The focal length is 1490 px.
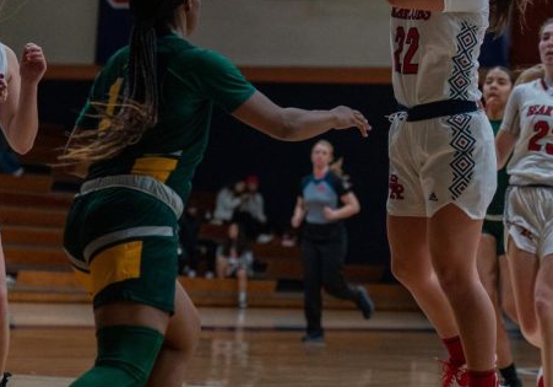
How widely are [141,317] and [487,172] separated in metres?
1.86

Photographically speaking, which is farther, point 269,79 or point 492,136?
point 269,79

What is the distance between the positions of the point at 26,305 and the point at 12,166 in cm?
486

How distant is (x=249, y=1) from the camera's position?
73.8 ft

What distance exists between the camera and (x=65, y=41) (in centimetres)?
2353

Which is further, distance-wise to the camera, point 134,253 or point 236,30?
point 236,30

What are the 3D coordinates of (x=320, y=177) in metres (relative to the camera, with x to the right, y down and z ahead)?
(0.43, -0.15, 14.48)

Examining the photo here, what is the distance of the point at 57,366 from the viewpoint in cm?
1010

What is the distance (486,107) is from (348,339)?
6716 mm

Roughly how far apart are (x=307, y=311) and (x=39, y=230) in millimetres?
7013

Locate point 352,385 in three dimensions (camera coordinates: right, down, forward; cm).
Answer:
(48, 121, 952)

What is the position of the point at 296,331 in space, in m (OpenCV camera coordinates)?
(0.22, 1.50, 16.37)

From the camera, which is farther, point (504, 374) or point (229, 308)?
point (229, 308)

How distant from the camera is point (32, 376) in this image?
9089 millimetres

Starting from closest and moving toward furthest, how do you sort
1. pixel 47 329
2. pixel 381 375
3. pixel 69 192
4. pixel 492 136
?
pixel 492 136 < pixel 381 375 < pixel 47 329 < pixel 69 192

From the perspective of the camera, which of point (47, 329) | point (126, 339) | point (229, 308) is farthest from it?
point (229, 308)

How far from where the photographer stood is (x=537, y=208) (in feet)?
23.5

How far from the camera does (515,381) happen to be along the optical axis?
8270 mm

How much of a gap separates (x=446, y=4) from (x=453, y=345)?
1.52m

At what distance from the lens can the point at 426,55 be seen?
5.52 metres

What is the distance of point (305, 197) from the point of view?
14.4 meters

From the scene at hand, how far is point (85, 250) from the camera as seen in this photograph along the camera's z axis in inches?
166

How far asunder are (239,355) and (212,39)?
1161 centimetres
